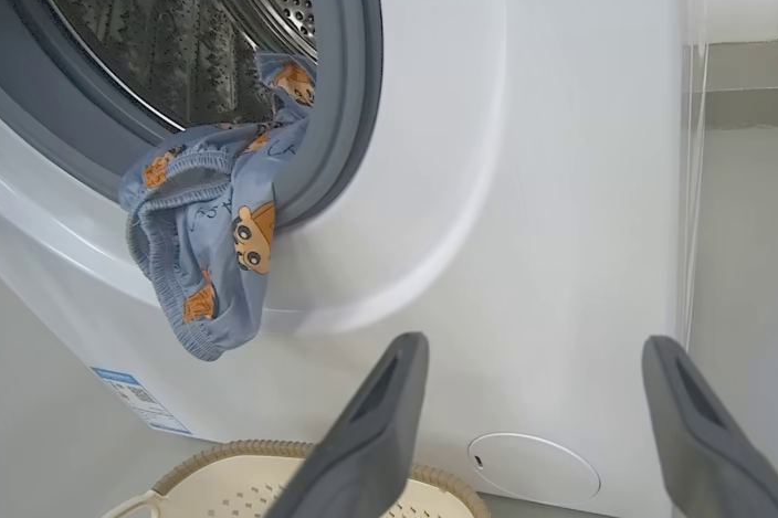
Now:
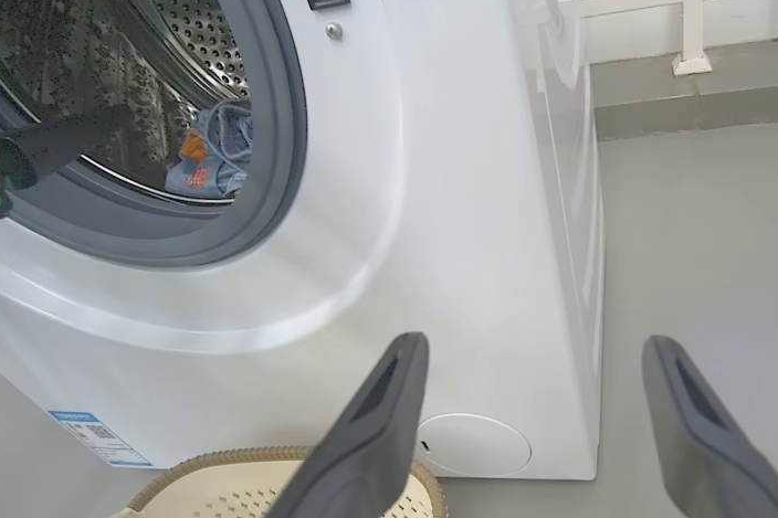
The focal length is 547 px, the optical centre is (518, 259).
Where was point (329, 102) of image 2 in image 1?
[412, 44]
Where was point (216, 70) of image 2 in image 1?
[294, 19]
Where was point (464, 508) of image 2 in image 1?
out of view
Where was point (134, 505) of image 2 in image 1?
[159, 488]
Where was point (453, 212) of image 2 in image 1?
[553, 198]
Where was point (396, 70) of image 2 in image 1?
[503, 3]
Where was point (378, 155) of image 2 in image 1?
[465, 117]
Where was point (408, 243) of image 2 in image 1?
[490, 231]
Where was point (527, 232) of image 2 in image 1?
[645, 232]
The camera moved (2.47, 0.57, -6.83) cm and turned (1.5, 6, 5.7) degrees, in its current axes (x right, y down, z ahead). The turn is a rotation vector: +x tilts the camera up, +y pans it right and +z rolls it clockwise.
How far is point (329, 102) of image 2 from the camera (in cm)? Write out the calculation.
Match in image 1: (412, 44)
Lens distortion: small
With the camera's turn undone = (412, 44) rotated by (-1.5, -6, -5.7) degrees = (332, 69)
Parallax in y = 69 - 102 = -33 px
Pixels from centre = 69 - 259 = -190 px
Depth = (focal length * move down - pixels from centre * move ahead) / parallax = (547 * 0.57 - (-190) * (-6.83)) / (-33) = (311.79 - 1297.7) / (-33) = -985.91 / (-33) = 29.9 cm
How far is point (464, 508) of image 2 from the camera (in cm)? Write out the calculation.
Match in image 1: out of view, so can't triangulate
Depth ~ 50.5 cm
